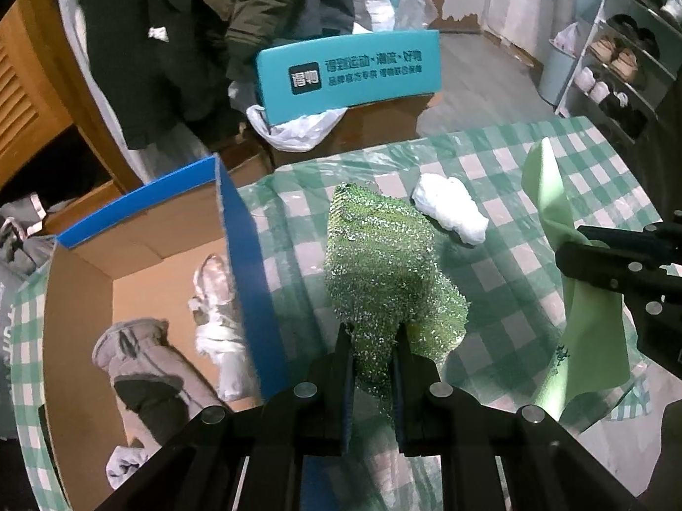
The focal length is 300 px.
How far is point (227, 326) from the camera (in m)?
0.225
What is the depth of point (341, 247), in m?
0.124
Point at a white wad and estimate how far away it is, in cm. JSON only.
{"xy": [449, 207], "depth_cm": 30.6}
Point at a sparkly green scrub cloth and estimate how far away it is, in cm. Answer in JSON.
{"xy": [391, 266], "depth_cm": 11.6}
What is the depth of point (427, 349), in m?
0.127
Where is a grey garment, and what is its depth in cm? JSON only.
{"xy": [139, 355], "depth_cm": 20.2}
